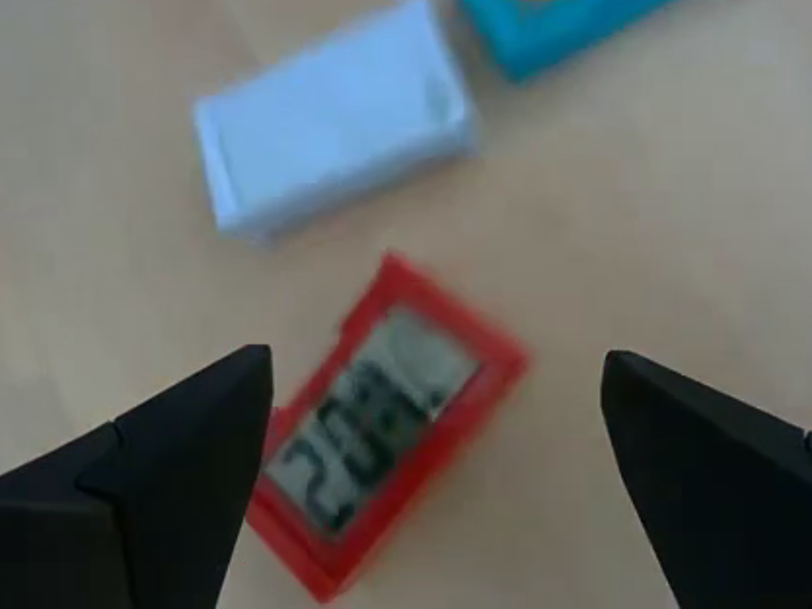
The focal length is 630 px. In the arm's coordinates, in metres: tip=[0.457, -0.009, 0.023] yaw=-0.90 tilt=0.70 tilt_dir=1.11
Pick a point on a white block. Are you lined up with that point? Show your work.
White block: pixel (333, 111)
Going straight down, the gripper lands at: (453, 382)
Gap right in the picture ~ -0.024 m
Gap up in the picture ~ 0.060 m
Picture right, in the arm's axes = (cos(yaw), sin(yaw)) = (cos(-0.90), sin(-0.90)) = (0.622, -0.783)
Picture up, in the arm's axes = (-sin(yaw), cos(yaw)) = (0.783, 0.622)
Move = gap right * picture right + gap up * picture up = -0.024 * (0.622, -0.783) + 0.060 * (0.783, 0.622) = (0.032, 0.056) m
Goal = tip + move = (0.457, -0.009) + (0.032, 0.056) = (0.489, 0.047) m
Length of the move = sqrt(0.032**2 + 0.056**2) = 0.064 m
Lined up (within 0.02 m)? 0.064 >= 0.02, so no
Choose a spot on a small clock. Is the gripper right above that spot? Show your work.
Small clock: pixel (380, 419)
Going straight down, the gripper lands at: (453, 382)
Gap right in the picture ~ -0.016 m
Gap up in the picture ~ -0.007 m
Picture right, in the arm's axes = (cos(yaw), sin(yaw)) = (cos(-0.90), sin(-0.90)) = (0.622, -0.783)
Picture up, in the arm's axes = (-sin(yaw), cos(yaw)) = (0.783, 0.622)
Move = gap right * picture right + gap up * picture up = -0.016 * (0.622, -0.783) + (-0.007) * (0.783, 0.622) = (-0.015, 0.008) m
Goal = tip + move = (0.457, -0.009) + (-0.015, 0.008) = (0.442, -0.001) m
Length of the move = sqrt((-0.015)**2 + 0.008**2) = 0.017 m
Lined up (within 0.02 m)? 0.017 < 0.02, so yes
